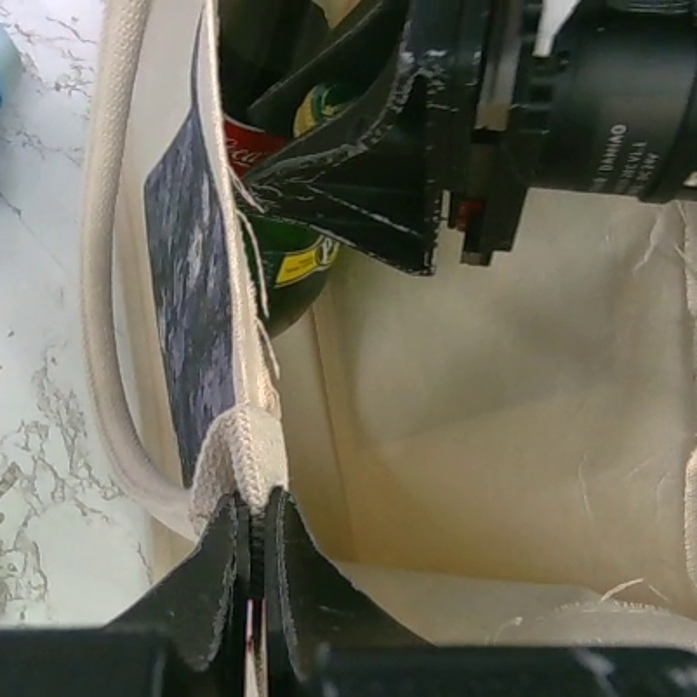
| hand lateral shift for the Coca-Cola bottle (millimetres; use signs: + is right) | 2 |
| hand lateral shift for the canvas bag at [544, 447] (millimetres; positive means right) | 101 |
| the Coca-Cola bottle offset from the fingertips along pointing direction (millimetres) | 208 |
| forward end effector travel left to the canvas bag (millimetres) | 67 |
